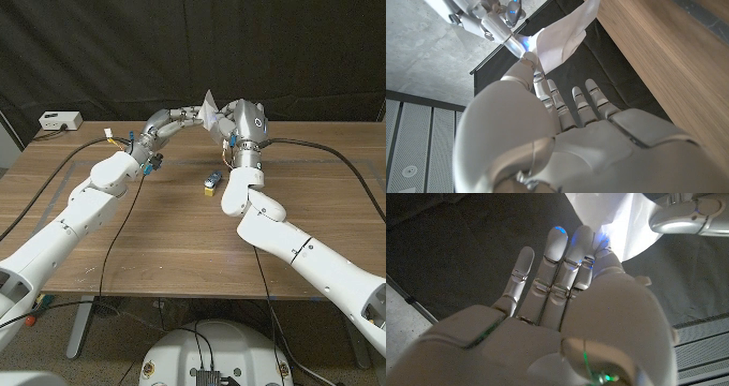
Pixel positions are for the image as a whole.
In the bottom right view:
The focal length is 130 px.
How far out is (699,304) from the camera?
0.609 meters

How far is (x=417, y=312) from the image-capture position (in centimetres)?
63.9

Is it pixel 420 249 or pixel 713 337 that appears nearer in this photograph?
pixel 420 249

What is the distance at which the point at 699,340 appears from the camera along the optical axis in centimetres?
115.3

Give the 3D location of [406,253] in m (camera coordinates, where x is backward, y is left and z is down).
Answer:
(-0.480, 0.522, -0.115)

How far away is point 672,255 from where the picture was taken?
0.515 meters

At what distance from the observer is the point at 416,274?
1.690ft

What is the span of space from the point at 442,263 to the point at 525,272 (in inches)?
20.90

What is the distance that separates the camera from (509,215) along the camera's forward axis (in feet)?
1.433

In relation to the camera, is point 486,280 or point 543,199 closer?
point 543,199

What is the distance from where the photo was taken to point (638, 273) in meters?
0.540

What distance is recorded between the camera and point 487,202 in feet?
1.382

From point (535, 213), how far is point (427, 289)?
1.672 feet

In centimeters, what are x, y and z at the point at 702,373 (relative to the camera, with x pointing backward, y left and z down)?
(-102.9, -115.6, 61.2)

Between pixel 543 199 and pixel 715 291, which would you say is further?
pixel 715 291

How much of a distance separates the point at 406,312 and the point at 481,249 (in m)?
0.470

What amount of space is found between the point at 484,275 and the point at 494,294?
0.082 metres

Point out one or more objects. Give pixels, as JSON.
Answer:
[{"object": "label", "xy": [615, 214]}]
